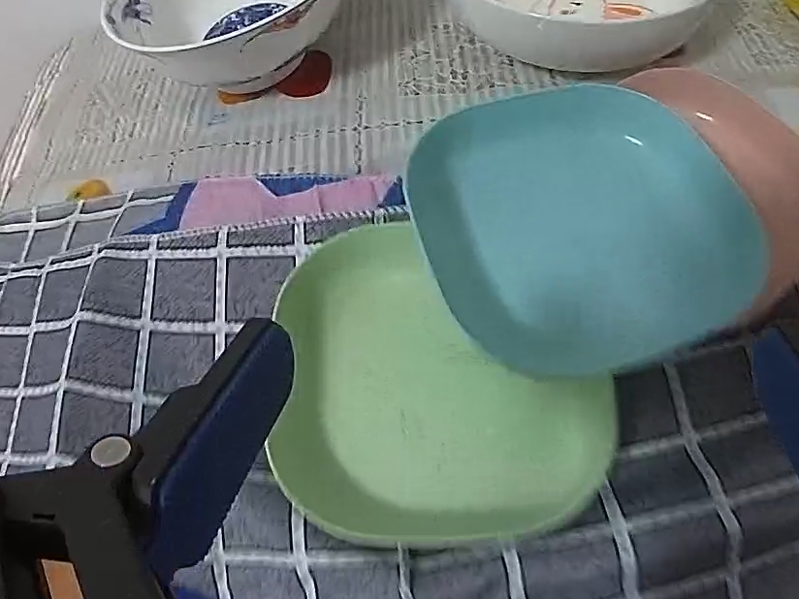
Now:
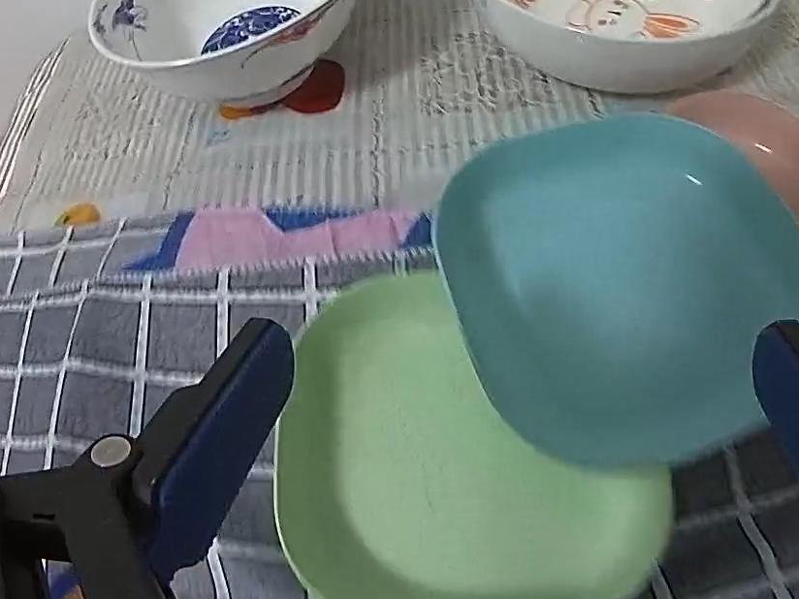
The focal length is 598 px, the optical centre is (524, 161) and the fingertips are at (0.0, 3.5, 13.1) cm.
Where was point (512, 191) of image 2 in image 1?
[477, 154]
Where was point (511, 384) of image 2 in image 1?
[477, 320]
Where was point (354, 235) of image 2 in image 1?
[338, 197]
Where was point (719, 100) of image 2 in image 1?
[669, 76]
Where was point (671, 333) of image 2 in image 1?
[619, 275]
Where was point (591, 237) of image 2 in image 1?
[548, 195]
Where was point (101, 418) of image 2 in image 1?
[109, 364]
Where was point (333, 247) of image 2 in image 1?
[320, 208]
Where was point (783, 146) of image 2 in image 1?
[726, 116]
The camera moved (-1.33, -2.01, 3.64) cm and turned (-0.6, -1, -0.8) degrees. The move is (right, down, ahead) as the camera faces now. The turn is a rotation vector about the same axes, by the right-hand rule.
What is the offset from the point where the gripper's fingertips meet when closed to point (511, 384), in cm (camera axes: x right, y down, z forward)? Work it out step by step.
In image 1: (477, 320)
Lens distortion: too large to triangulate
Depth: about 18.9 cm
Right of the camera: about -0.4 cm
Down from the camera: about 7.4 cm
Offset = (right, down, depth) - fingertips = (-0.4, 7.4, 18.9) - (0.0, 3.5, 13.1) = (-0.4, 3.9, 5.8) cm
Between the fingers? no
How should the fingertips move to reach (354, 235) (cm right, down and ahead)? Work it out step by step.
In image 1: (338, 197)
Lens distortion: small
Corrected for the turn = (338, 197) rotated by (0.6, 1, 0.8) degrees = (349, 188)
Shift in y = 188 - 235 = -47 px
Pixels from centre = 188 - 161 = 27 px
Depth = (focal length * move down - pixels from centre * move ahead) / shift = (598 * (-2.01) - 27 * 3.64) / (-47) = (-1201.98 - 98.28) / (-47) = -1300.26 / (-47) = 27.7 cm
Right of the camera: about -8.1 cm
Down from the camera: about 3.5 cm
Offset = (right, down, depth) - fingertips = (-8.1, 3.5, 27.7) - (0.0, 3.5, 13.1) = (-8.1, 0.0, 14.6) cm
Between the fingers? no
